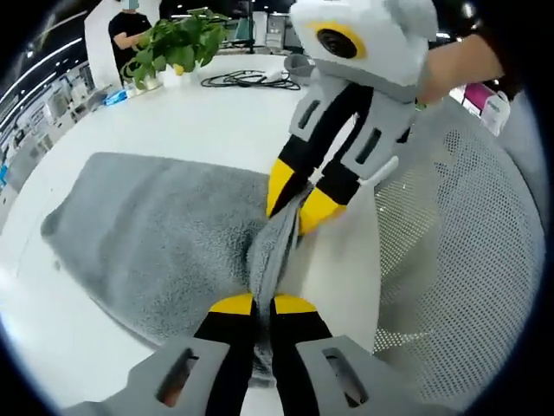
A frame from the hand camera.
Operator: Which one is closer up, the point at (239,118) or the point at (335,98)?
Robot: point at (335,98)
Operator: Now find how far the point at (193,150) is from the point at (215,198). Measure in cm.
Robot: 11.7
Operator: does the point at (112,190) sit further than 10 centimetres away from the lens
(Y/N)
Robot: Y.
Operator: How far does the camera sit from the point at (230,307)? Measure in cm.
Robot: 8.7
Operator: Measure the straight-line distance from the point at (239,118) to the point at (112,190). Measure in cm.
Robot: 23.7
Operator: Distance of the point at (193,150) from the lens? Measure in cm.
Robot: 23.3
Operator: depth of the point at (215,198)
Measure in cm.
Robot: 16.3
